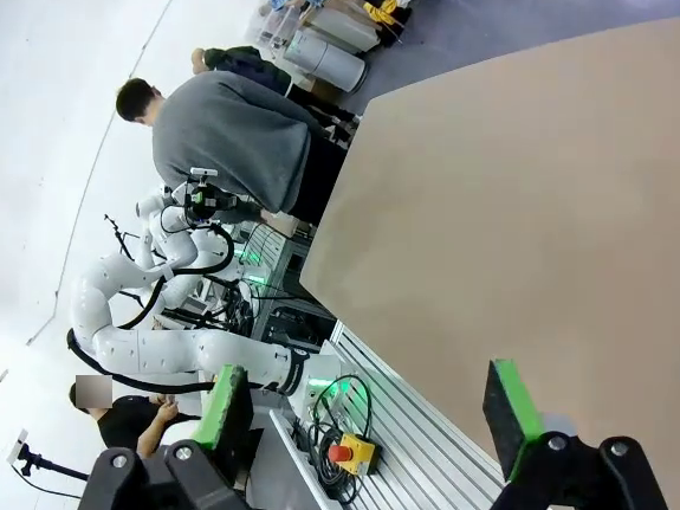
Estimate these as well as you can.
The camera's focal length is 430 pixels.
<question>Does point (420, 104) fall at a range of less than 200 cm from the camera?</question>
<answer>yes</answer>
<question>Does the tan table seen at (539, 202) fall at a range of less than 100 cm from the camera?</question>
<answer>yes</answer>
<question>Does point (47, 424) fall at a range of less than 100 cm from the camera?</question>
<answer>no</answer>
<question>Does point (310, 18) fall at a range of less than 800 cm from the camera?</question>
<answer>yes</answer>
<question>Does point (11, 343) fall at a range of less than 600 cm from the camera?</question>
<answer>yes</answer>
